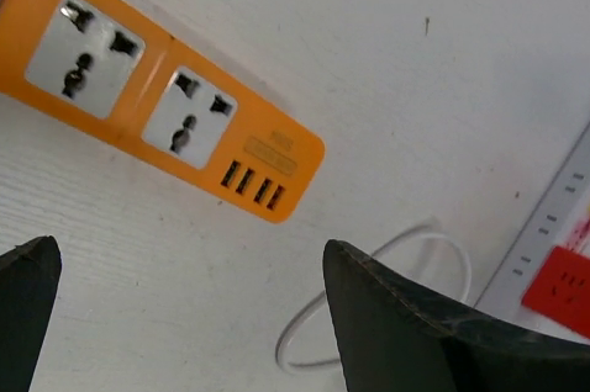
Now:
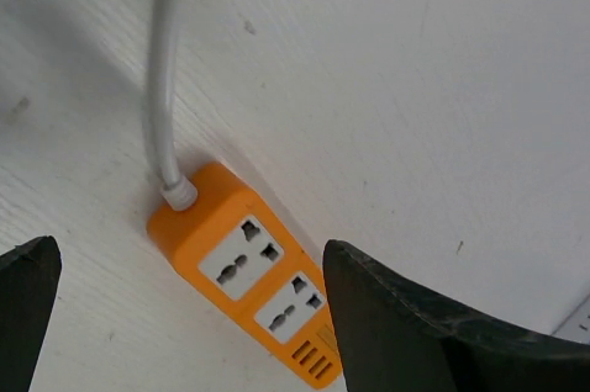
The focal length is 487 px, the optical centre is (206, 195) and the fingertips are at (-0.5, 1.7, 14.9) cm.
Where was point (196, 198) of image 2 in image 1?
out of view
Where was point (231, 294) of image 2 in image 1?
[93, 110]
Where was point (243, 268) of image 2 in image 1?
[93, 71]
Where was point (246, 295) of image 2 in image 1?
[115, 109]
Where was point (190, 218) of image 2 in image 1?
out of view
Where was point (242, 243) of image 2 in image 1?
[76, 36]
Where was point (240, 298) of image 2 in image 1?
[109, 115]
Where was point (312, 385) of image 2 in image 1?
[268, 218]
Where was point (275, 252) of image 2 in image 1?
[132, 43]
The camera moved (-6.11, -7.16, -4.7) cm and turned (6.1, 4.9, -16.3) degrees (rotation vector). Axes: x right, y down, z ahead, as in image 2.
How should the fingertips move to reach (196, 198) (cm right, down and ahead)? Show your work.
Match in image 1: out of view, so can't triangulate
Estimated depth ~ 21.5 cm
Right of the camera = (x - centre x) * depth / focal length = (196 - 206) * 21.5 / 487 = -0.4 cm
Down from the camera = (y - centre y) * depth / focal length = (198 - 195) * 21.5 / 487 = 0.1 cm
From the fingertips = (right, down, depth) - fingertips = (-0.4, 0.1, 21.5) - (-0.5, 1.7, 14.9) = (0.1, -1.6, 6.6) cm
Would the fingertips close on that exact spot? no
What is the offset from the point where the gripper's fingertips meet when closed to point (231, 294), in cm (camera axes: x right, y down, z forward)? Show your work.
Match in image 1: (93, 110)
Lens distortion: small
Without the rotation = (93, 110) rotated by (-6.1, -4.9, 16.3) degrees = (72, 127)
Parallax in y = 127 - 294 = -167 px
Pixels from centre = 127 - 195 = -68 px
Depth = (focal length * move down - pixels from centre * move ahead) / parallax = (487 * (-7.16) - (-68) * (-4.7)) / (-167) = (-3486.92 - 319.6) / (-167) = -3806.52 / (-167) = 22.8 cm
Right of the camera = (x - centre x) * depth / focal length = (231 - 206) * 22.8 / 487 = 1.2 cm
Down from the camera = (y - centre y) * depth / focal length = (294 - 195) * 22.8 / 487 = 4.6 cm
From the fingertips = (right, down, depth) - fingertips = (1.2, 4.6, 22.8) - (-0.5, 1.7, 14.9) = (1.7, 2.9, 7.9) cm
Would the fingertips close on that exact spot? no
